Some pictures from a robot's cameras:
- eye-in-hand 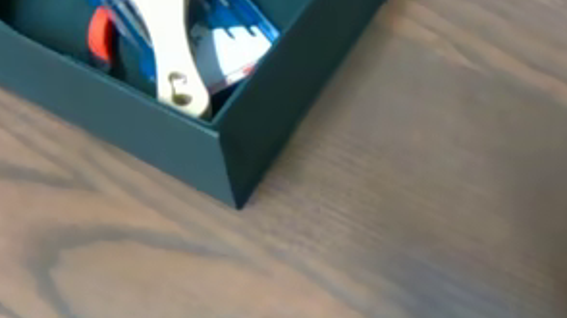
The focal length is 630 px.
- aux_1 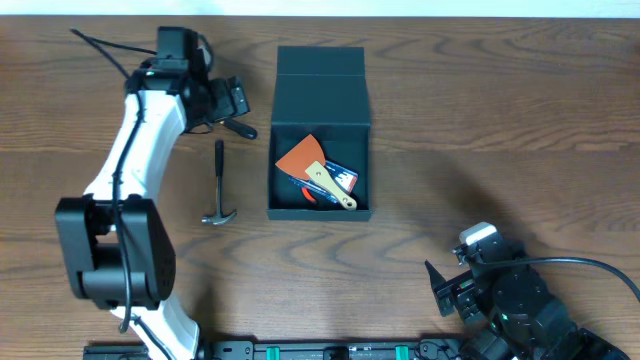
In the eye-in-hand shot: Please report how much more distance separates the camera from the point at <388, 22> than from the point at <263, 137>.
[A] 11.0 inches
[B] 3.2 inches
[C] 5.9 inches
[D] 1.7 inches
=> B
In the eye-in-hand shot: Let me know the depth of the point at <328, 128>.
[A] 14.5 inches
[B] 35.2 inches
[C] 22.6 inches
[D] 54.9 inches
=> A
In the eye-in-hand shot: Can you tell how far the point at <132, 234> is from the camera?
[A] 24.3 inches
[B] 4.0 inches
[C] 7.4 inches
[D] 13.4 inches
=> D
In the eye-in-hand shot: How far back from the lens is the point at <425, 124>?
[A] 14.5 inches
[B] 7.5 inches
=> A
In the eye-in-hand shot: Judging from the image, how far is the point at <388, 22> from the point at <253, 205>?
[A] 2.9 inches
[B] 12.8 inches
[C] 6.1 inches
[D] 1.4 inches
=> C
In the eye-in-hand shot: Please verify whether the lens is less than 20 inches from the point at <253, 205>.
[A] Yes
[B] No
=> A
